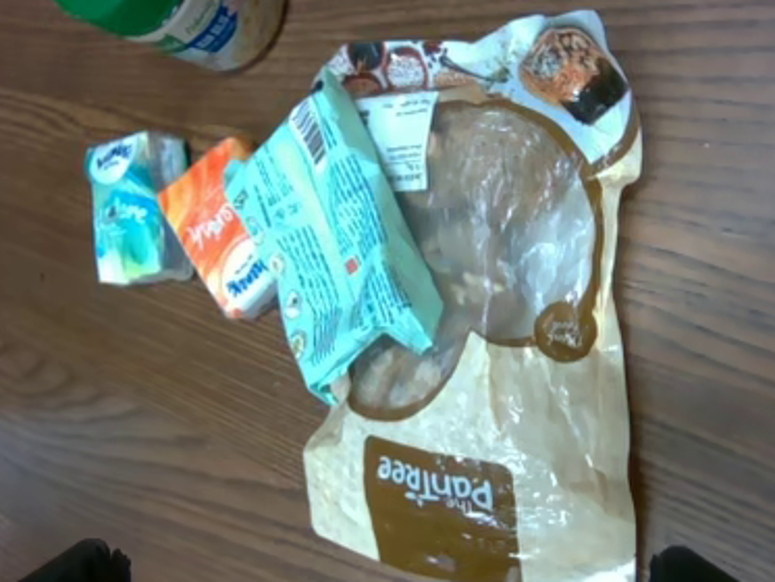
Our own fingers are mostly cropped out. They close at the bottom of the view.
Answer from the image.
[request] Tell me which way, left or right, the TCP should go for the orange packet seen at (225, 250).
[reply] Left
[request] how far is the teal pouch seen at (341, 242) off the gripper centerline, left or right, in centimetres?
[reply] Left by 2.4 centimetres
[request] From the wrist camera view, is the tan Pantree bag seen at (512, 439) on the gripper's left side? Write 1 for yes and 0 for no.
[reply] 0
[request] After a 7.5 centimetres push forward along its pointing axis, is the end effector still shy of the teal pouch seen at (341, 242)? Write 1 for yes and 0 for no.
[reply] 1
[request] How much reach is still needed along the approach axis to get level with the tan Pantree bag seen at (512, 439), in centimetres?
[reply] About 14.2 centimetres
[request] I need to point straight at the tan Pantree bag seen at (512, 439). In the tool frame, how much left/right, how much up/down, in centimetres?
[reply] Right by 4.1 centimetres, down by 7.0 centimetres
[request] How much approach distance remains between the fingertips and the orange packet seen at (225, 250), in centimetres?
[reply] About 23.0 centimetres
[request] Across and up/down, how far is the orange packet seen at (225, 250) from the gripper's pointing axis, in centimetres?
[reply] Left by 8.4 centimetres, down by 2.5 centimetres
